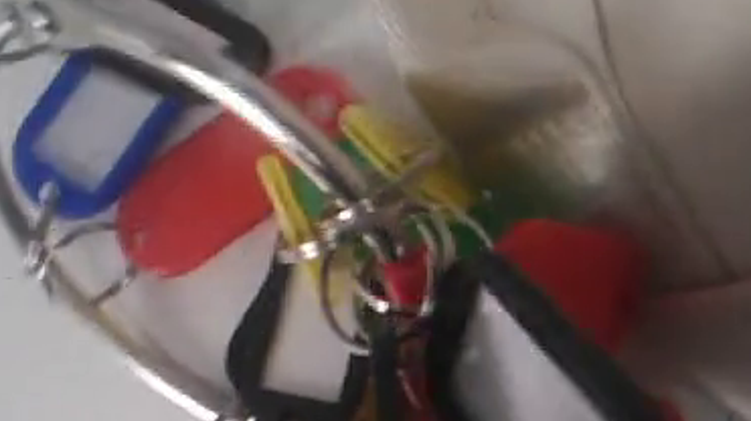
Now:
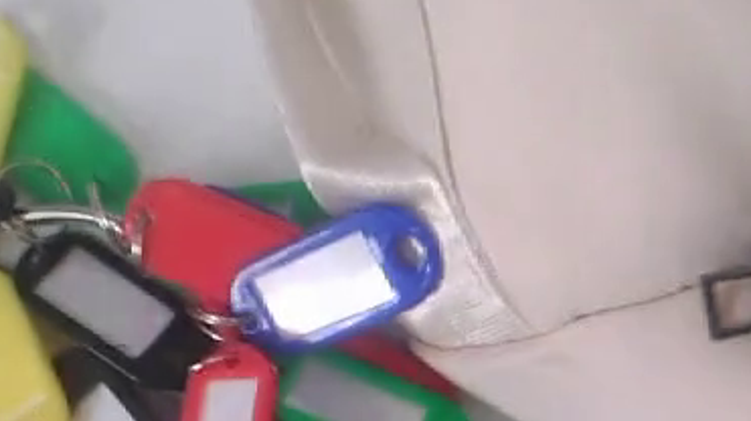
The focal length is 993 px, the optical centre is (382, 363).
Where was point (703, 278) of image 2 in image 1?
out of view
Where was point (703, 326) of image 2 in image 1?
out of view
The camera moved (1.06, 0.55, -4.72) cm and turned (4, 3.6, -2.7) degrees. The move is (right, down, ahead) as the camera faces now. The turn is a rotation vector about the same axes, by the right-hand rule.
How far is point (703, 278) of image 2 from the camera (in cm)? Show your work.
Match in image 1: out of view, so can't triangulate
Depth ≈ 16.0 cm
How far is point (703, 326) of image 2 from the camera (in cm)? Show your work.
Match in image 1: out of view, so can't triangulate
Depth ≈ 16.2 cm
